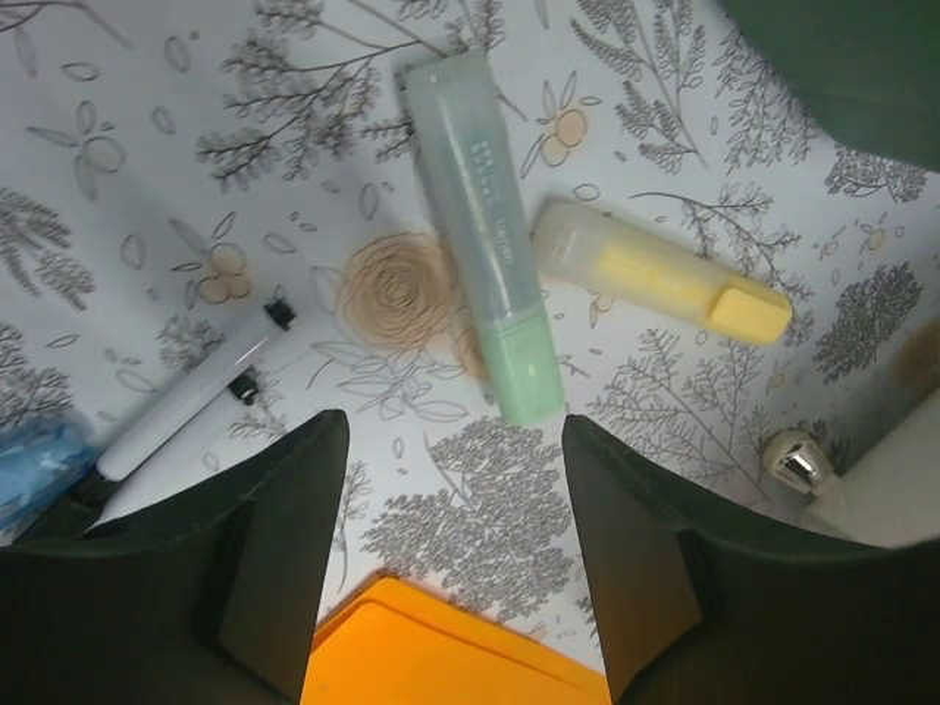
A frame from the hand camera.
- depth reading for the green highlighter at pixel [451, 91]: 6 inches
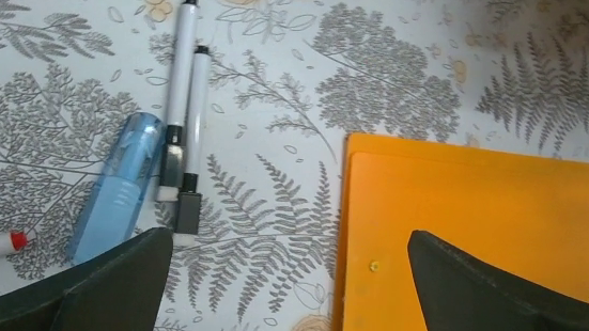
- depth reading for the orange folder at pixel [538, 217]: 14 inches
